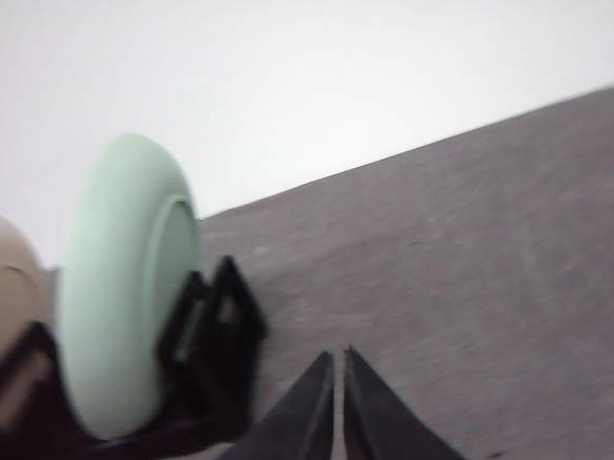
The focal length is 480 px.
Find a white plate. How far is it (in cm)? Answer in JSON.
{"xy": [131, 256], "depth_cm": 25.3}
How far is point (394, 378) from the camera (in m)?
0.314
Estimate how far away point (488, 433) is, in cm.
25.6
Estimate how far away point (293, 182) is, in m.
0.724
